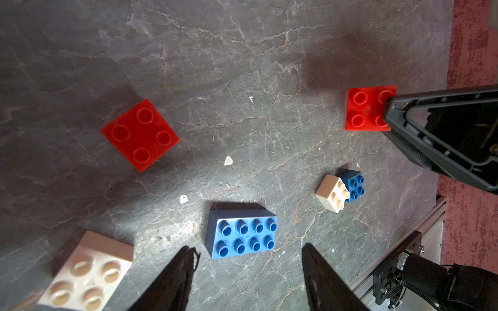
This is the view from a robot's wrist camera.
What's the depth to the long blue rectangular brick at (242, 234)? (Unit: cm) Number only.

15

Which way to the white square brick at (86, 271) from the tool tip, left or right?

left

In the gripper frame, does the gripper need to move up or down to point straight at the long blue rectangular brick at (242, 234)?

down

